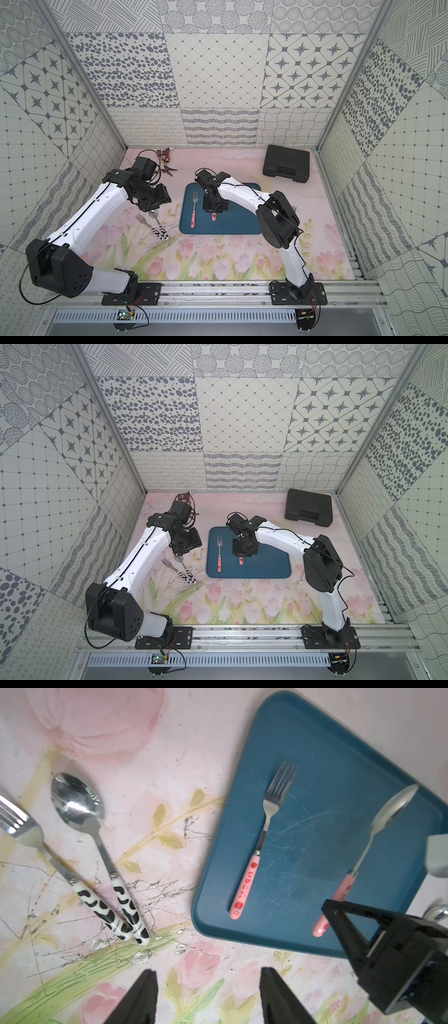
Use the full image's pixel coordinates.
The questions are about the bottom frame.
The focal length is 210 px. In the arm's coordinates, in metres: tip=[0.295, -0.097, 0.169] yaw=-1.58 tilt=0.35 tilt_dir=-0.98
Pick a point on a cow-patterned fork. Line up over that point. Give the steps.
Cow-patterned fork: pixel (23, 827)
Spot straight below the gripper: (170, 874)
Error right in the image: about -0.129 m
Error up in the image: about 0.056 m
Image right, in the arm's axes = (cos(yaw), sin(yaw)) = (cos(-1.58), sin(-1.58)) = (-0.009, -1.000)
Image up, in the arm's axes = (-sin(yaw), cos(yaw)) = (1.000, -0.009)
Move = error right * image right + error up * image up = -0.129 * (-0.009, -1.000) + 0.056 * (1.000, -0.009) = (0.057, 0.128) m
Goal = tip + move = (0.295, -0.097) + (0.057, 0.128) = (0.352, 0.031) m
Distance to move = sqrt(0.057^2 + 0.128^2) = 0.140 m
Already lined up (within 0.02 m)? 0.140 >= 0.02, so no
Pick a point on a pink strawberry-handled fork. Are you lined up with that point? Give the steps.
Pink strawberry-handled fork: pixel (260, 853)
Spot straight below the gripper: (170, 874)
Error right in the image: about 0.106 m
Error up in the image: about 0.020 m
Image right, in the arm's axes = (cos(yaw), sin(yaw)) = (cos(-1.58), sin(-1.58)) = (-0.009, -1.000)
Image up, in the arm's axes = (-sin(yaw), cos(yaw)) = (1.000, -0.009)
Move = error right * image right + error up * image up = 0.106 * (-0.009, -1.000) + 0.020 * (1.000, -0.009) = (0.019, -0.106) m
Goal = tip + move = (0.295, -0.097) + (0.019, -0.106) = (0.314, -0.203) m
Distance to move = sqrt(0.019^2 + (-0.106)^2) = 0.108 m
Lined up (within 0.02 m)? 0.108 >= 0.02, so no
